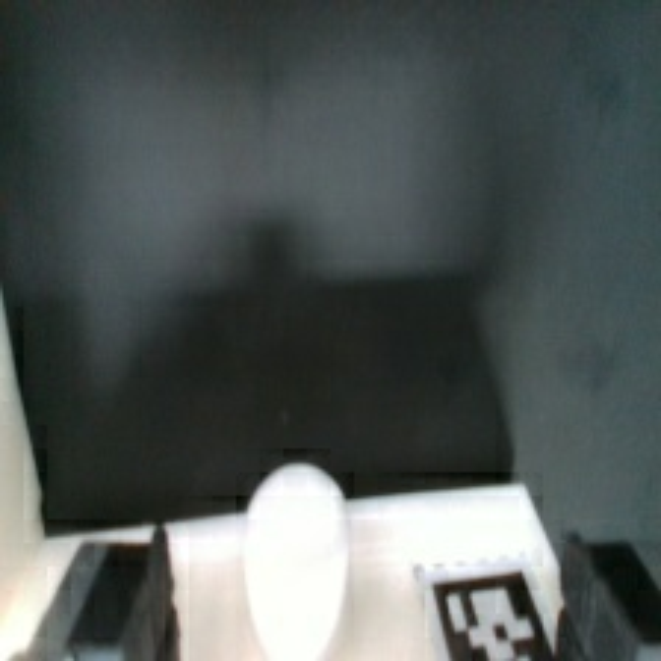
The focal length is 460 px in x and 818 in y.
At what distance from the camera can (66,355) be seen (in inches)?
3.74

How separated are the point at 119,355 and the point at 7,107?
0.104 ft

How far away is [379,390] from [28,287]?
0.072 m

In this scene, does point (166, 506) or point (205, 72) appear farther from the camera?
point (166, 506)

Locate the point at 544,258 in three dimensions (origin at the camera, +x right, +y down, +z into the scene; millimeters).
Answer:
(45, -8, 102)

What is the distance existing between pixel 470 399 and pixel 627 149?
0.143ft

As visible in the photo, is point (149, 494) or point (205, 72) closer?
point (205, 72)

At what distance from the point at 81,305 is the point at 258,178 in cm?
3.8

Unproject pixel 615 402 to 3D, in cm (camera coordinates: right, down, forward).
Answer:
(6.8, 1.1, 11.4)

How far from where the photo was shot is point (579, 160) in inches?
3.80

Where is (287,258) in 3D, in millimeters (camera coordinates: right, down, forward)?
(-10, -8, 95)

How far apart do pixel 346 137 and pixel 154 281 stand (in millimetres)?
41

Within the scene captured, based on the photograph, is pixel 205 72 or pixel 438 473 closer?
pixel 205 72

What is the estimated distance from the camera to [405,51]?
0.087m

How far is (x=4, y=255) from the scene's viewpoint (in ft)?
0.290

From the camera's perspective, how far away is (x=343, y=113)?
0.290 feet

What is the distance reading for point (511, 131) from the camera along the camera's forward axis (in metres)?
0.093

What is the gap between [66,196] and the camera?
8.7 centimetres

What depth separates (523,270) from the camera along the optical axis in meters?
0.102

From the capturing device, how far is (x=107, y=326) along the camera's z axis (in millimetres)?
94

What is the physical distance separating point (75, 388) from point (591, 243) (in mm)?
111
